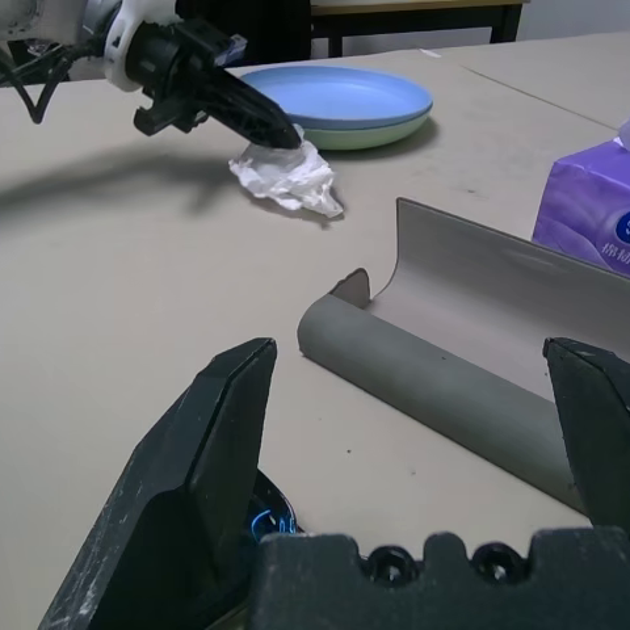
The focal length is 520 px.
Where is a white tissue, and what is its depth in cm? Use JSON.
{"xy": [294, 177], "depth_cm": 35.0}
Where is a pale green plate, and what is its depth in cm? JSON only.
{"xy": [327, 138], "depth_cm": 41.8}
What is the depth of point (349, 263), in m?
0.316
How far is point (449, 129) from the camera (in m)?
0.512
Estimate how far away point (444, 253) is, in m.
0.273
